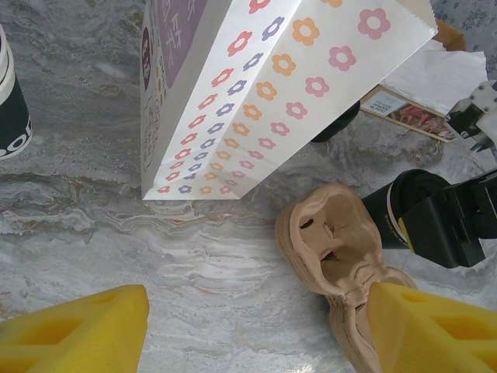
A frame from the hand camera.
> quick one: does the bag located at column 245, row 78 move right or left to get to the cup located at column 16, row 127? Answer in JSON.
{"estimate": "left"}
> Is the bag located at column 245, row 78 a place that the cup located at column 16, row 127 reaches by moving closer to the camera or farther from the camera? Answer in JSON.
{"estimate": "closer"}
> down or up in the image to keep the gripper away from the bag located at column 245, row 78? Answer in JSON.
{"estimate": "down"}
